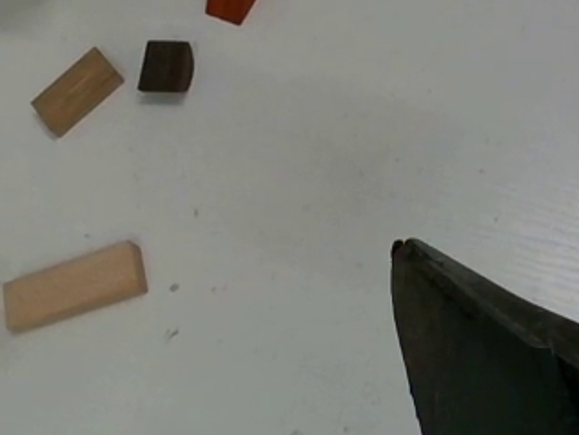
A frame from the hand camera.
1. Is it more than 26 centimeters from the camera to point 476,66? True or false?
True
2. what depth is point 77,238 at
Answer in cm.
About 44.6 centimeters
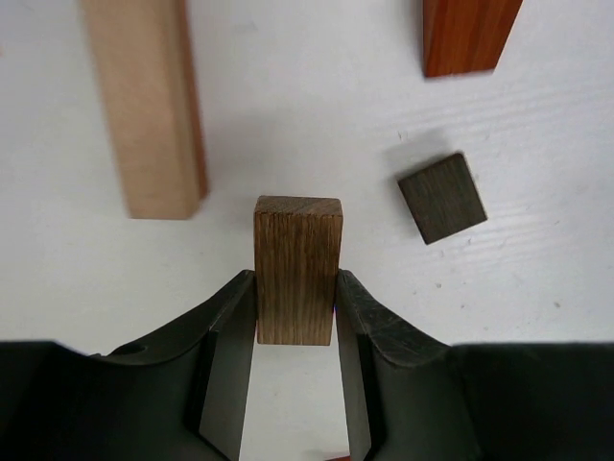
3. Is it more than 8.6 centimeters from the camera to point 69,196? True or false?
True
4. what depth is point 172,58 at
Answer in cm.
About 14.2 centimeters
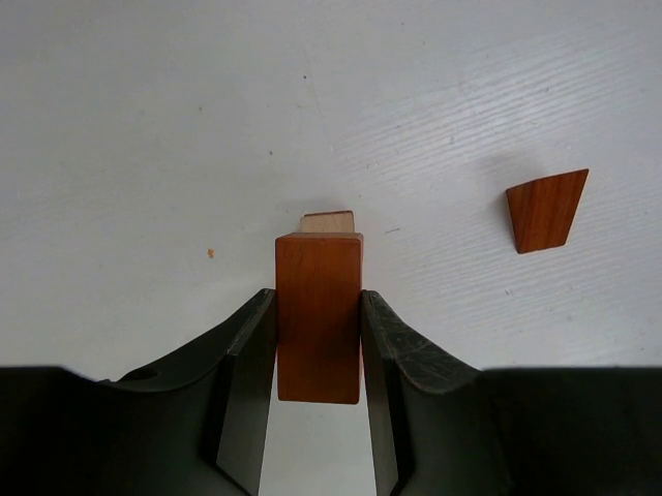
5. Is it more than 20 centimeters from the camera to point 151,184? True or false?
True
6. what depth is point 4,181 at
Answer in cm.
About 27.2 centimeters
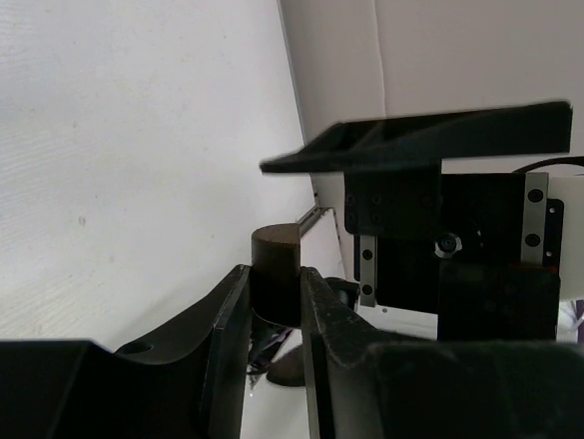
7. Is it more than 30 centimeters from the camera to point 232,402? True or false?
False
8. what depth is point 14,109 at
Answer in cm.
About 29.4 centimeters
